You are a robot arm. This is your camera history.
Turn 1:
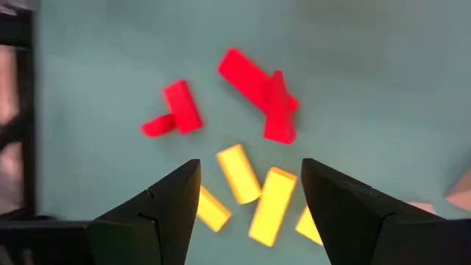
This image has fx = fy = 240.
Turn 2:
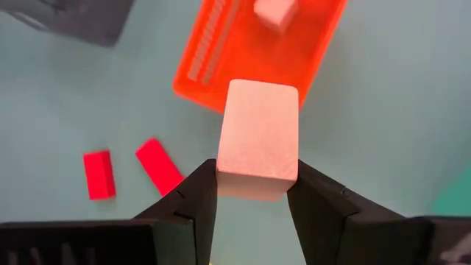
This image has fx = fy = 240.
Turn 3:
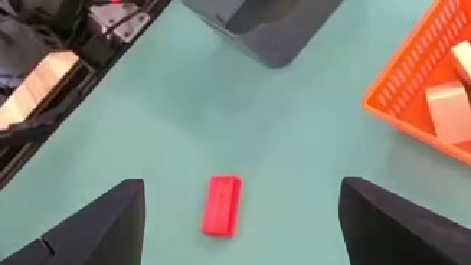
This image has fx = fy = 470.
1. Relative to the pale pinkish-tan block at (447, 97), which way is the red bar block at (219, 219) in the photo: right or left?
left
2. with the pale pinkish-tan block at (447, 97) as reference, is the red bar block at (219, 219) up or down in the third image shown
down
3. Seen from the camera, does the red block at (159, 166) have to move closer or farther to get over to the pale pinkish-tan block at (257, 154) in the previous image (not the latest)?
closer
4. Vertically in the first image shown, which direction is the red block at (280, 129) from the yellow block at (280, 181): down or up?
up
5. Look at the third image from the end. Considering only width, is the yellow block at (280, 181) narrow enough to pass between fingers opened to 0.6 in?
no
